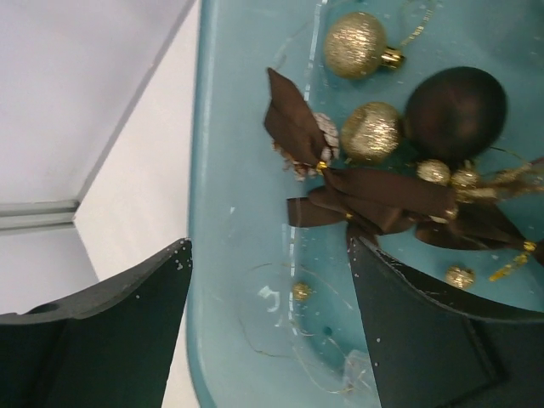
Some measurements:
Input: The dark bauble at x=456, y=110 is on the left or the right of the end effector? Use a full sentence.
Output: Aligning the TCP with the dark bauble at x=456, y=110 requires a shift to the right.
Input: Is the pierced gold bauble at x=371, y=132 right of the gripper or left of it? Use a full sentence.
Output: For alignment with the pierced gold bauble at x=371, y=132, the direction of travel is right.
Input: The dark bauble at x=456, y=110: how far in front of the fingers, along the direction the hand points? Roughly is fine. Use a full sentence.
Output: Projected onto the approach axis, the distance from the fingertips to the dark bauble at x=456, y=110 comes to 5 centimeters.
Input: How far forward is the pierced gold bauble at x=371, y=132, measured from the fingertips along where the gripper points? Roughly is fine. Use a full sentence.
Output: The fingertips would draw level with the pierced gold bauble at x=371, y=132 after a forward move of 7 centimeters.
